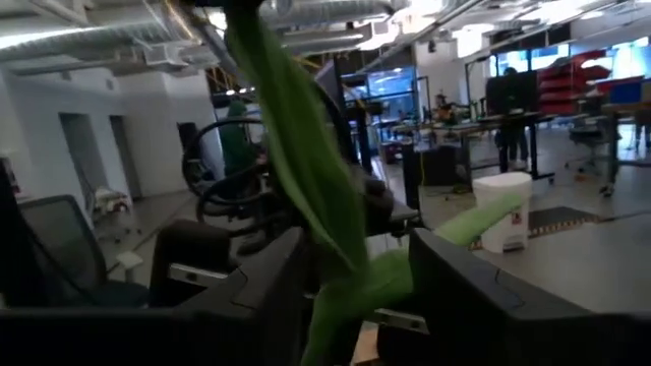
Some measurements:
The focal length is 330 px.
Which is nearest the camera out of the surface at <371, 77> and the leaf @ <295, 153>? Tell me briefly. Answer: the leaf @ <295, 153>
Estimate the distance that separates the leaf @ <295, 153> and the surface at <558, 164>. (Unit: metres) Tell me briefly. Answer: roughly 5.82 m
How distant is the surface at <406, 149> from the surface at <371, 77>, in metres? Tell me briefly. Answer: ~2.44 m
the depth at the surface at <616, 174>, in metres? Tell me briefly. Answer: Approximately 4.10 m.
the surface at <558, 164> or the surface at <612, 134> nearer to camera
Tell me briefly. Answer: Should be the surface at <612, 134>.
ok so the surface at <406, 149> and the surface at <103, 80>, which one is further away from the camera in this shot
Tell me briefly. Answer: The surface at <103, 80>, it's more distant.
